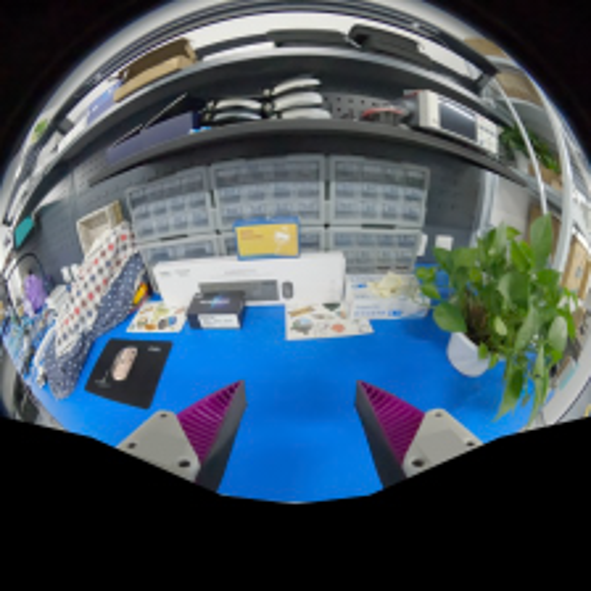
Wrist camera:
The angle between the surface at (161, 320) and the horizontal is 2 degrees.
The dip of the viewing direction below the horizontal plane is 35 degrees.
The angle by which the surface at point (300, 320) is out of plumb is 89 degrees.
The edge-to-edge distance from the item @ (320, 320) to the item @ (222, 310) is 10.4 cm.
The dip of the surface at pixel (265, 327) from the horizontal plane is 0 degrees.
